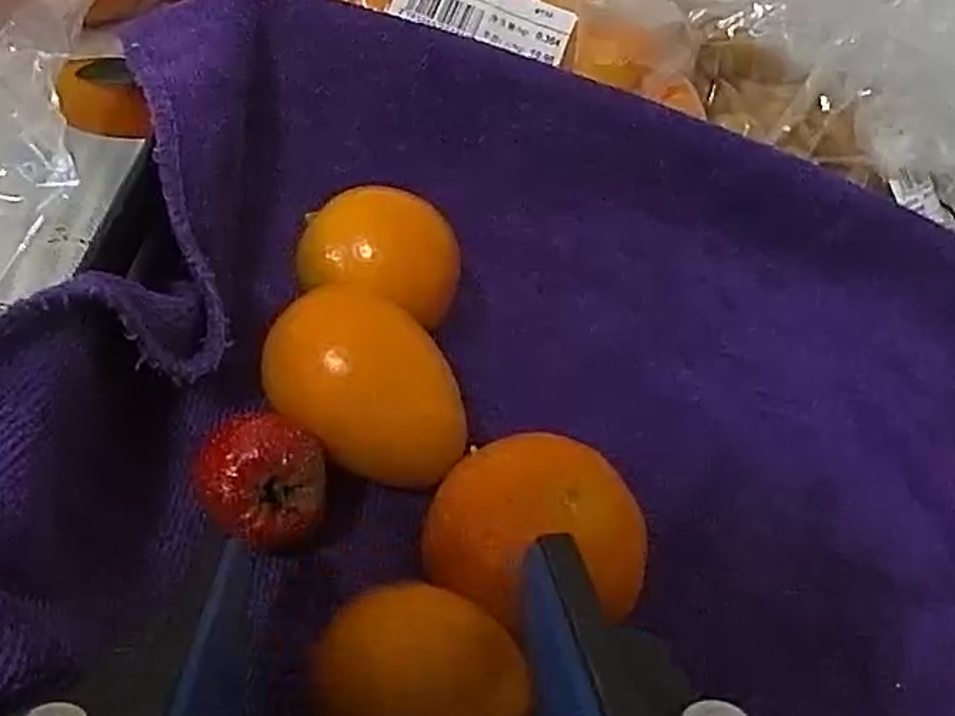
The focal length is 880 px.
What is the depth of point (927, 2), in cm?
29.7
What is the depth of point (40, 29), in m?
0.179
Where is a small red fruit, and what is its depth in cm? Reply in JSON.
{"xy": [259, 479], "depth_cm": 13.9}
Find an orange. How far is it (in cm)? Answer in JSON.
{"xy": [420, 679], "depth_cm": 11.7}
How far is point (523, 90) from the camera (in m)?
0.232
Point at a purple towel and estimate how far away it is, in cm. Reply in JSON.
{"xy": [755, 315], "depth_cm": 23.8}
